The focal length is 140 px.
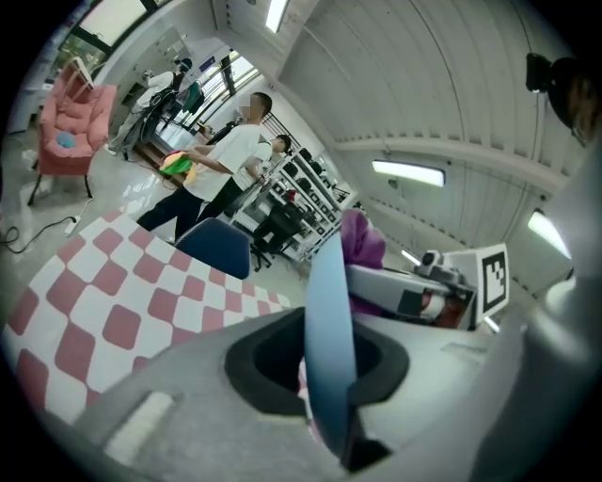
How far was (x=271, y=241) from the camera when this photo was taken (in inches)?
78.47

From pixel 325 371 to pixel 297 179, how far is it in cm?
303.5

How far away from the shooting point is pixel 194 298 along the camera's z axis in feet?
1.054

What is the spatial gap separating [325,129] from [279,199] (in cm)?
206.0

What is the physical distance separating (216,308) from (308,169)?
291.7 cm

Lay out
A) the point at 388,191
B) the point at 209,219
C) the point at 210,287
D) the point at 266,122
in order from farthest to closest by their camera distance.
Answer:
the point at 266,122 → the point at 388,191 → the point at 209,219 → the point at 210,287

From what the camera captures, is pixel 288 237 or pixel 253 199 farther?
pixel 253 199

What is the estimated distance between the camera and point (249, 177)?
145.9cm

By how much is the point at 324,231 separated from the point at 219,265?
10.436 ft

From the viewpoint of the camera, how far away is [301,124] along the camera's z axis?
256.34 inches

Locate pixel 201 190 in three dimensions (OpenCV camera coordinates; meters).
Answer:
(-0.798, -0.370, 0.888)

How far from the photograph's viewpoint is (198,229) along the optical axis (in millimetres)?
593

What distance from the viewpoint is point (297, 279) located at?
3.121 m

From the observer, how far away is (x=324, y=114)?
2417 mm

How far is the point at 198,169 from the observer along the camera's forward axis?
819 millimetres

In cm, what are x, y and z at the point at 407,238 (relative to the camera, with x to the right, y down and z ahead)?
(307.1, -3.7, 386.5)

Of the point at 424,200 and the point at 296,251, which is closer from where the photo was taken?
the point at 424,200
